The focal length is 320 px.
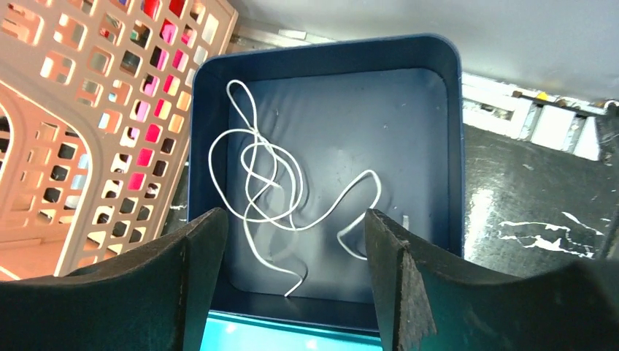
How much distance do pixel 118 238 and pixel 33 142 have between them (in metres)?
0.10

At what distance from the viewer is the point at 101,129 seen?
0.686ft

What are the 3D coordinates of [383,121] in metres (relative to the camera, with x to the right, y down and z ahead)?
(0.058, -0.045, 0.250)

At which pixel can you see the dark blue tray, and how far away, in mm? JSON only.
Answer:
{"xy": [398, 110], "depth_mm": 247}

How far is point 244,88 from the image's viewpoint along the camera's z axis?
0.863 ft

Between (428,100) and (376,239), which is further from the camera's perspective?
(428,100)

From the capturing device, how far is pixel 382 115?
9.84 inches

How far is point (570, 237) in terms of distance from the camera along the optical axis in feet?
0.71

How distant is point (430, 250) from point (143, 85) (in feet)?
0.77

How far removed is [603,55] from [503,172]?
0.289 feet

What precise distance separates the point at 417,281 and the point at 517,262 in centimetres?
19.1

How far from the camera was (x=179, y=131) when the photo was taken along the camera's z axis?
27.8cm

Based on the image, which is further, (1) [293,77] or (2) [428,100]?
(1) [293,77]

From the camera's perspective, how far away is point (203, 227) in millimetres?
117

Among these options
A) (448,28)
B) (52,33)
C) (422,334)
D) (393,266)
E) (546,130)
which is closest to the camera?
(422,334)

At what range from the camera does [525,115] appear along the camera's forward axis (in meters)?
0.24

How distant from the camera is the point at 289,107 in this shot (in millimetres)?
270

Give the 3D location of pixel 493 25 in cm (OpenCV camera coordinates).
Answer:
(11.3, -9.4, 19.3)
